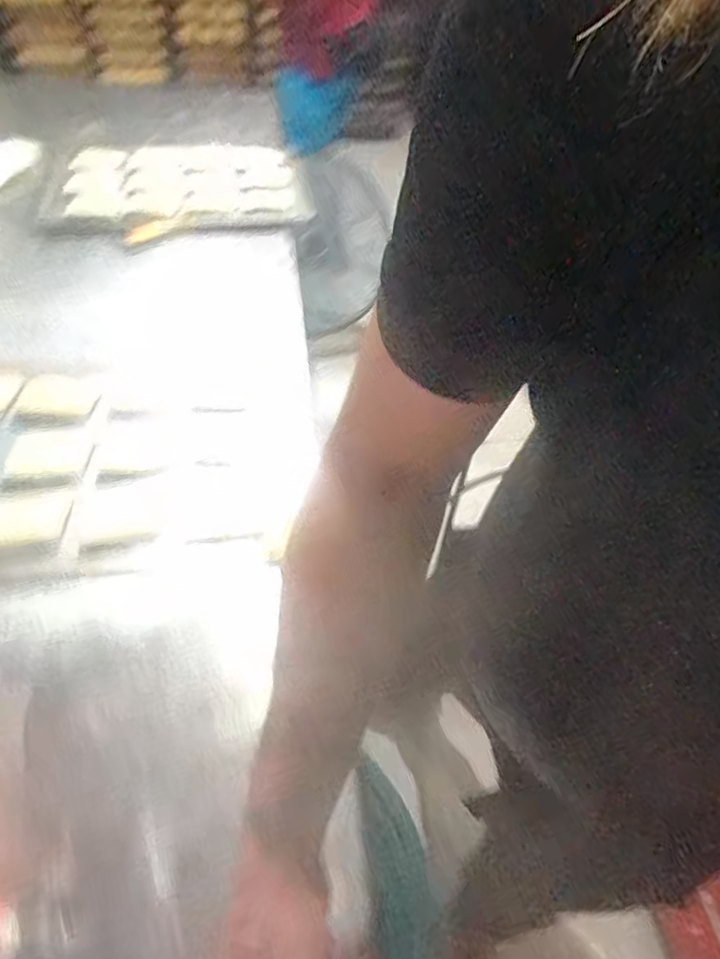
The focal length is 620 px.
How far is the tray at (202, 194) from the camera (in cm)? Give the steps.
Edges: (65, 197), (305, 191)
Physical size ~ 38.6 cm
Size in the image = sqrt((305 - 65)**2 + (197 - 191)**2) = 240 px
Distance = focal length * physical size / size in the image = 620 * 38.6 / 240 = 99.7 cm
